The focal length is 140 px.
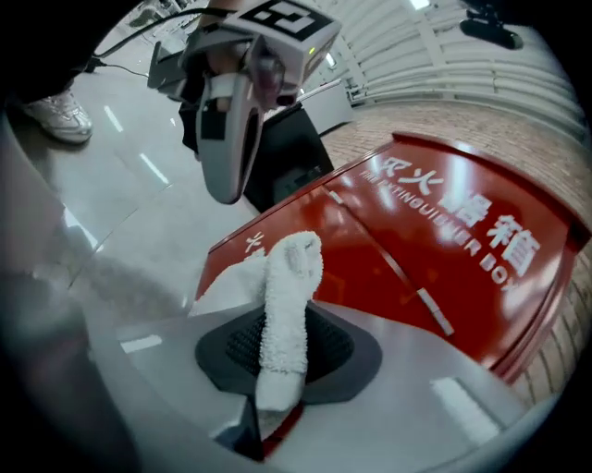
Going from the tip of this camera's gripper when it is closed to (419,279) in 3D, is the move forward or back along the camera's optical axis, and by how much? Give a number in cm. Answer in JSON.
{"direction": "back", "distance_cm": 2.6}

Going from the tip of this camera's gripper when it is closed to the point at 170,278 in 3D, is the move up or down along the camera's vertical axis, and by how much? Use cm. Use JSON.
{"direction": "down", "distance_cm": 3.8}

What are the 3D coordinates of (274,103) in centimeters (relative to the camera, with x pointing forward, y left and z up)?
(11.2, 2.1, 13.3)

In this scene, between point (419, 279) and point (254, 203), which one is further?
point (254, 203)

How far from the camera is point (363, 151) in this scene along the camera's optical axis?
80.9cm

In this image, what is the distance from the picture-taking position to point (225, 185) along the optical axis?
4.20 inches

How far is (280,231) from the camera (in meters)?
0.206

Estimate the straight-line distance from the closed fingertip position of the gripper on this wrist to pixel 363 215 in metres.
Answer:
0.118

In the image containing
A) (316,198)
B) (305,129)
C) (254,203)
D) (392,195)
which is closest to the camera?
(392,195)

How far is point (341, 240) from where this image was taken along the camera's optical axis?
14.2 centimetres

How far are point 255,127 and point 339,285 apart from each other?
6.86 inches

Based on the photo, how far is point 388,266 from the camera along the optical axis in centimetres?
10.0

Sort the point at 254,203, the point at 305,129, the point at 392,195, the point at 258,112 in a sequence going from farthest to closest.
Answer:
1. the point at 254,203
2. the point at 305,129
3. the point at 392,195
4. the point at 258,112

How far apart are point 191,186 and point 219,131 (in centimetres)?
41.9

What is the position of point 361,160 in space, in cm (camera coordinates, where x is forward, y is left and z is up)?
(22.6, -12.2, 13.5)

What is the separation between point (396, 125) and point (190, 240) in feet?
5.176

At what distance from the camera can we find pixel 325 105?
1.425 metres

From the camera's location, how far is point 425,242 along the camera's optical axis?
0.092 m

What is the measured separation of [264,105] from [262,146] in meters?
0.540

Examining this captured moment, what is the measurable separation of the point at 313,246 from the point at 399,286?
75mm

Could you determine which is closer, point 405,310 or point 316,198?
point 405,310

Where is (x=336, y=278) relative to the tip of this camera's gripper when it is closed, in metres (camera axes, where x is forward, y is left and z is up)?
(0.012, -0.044, 0.013)

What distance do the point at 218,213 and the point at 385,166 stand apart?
19.23 inches

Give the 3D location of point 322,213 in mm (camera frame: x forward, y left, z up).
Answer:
(185, -37, 26)

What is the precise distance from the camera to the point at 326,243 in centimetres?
15.0

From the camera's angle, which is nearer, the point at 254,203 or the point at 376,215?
the point at 376,215

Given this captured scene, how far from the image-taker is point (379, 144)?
771mm
